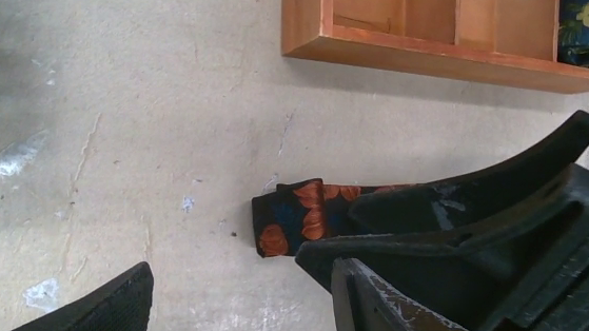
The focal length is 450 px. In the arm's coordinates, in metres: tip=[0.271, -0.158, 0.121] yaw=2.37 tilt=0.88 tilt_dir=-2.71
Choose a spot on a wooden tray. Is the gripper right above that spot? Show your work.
Wooden tray: pixel (426, 4)
Where the gripper would land: (178, 233)
Error right in the image ≈ 0.146 m
Error up in the image ≈ 0.138 m
Image right, in the arm's axes = (cos(yaw), sin(yaw)) = (cos(2.37), sin(2.37)) = (-0.717, 0.697)
Image up, in the arm's axes = (-sin(yaw), cos(yaw)) = (-0.697, -0.717)
Move = error right × image right + error up × image up = 0.146 × (-0.717, 0.697) + 0.138 × (-0.697, -0.717) = (-0.201, 0.003) m
Target = tip + move = (0.271, -0.158) + (-0.201, 0.003) = (0.070, -0.155) m
Distance to move = √((-0.201)² + 0.003²) = 0.201 m
Lined up (within 0.02 m)? 0.201 ≥ 0.02, so no
